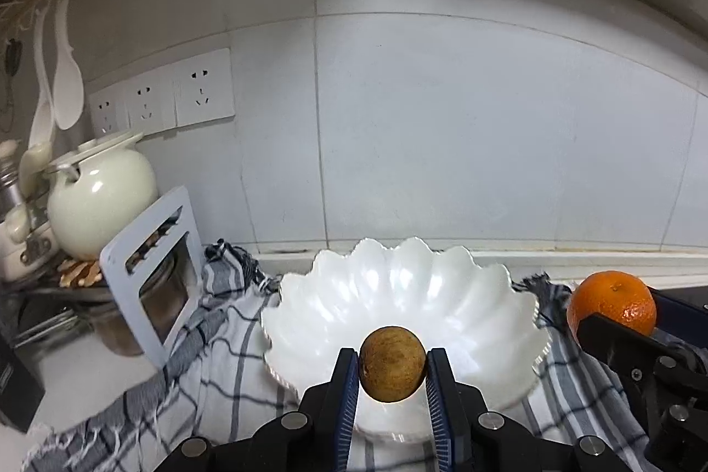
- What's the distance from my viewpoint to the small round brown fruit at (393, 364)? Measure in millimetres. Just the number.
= 111
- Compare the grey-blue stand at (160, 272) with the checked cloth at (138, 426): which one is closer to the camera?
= checked cloth
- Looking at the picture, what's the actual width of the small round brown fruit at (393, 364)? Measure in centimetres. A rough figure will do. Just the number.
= 2
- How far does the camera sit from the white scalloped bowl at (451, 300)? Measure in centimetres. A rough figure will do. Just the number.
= 42
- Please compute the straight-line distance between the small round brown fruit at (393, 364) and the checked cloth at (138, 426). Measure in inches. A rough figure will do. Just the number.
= 13
